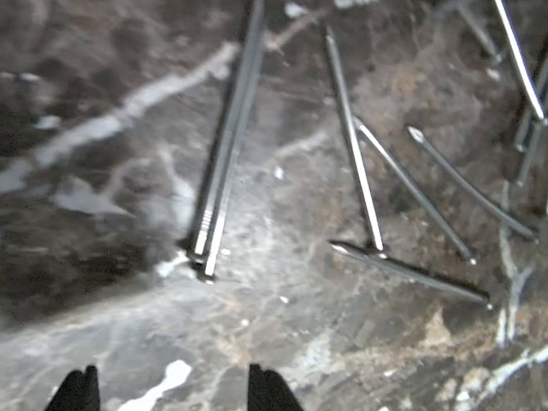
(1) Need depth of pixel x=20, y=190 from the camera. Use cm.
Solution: It's 9.9 centimetres away.
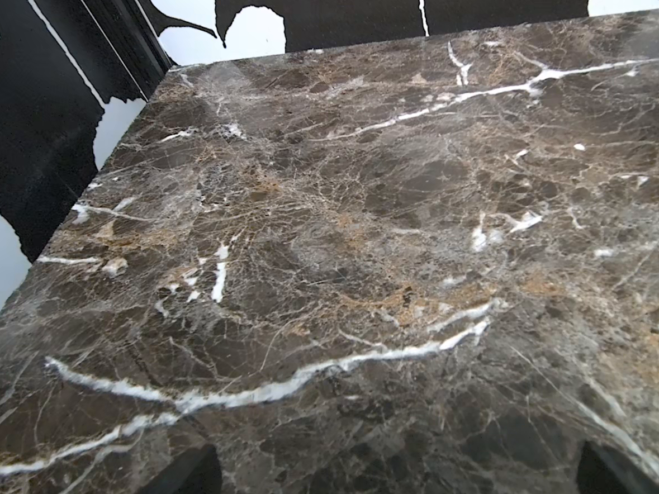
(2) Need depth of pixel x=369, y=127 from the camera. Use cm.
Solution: It's 28.2 centimetres away.
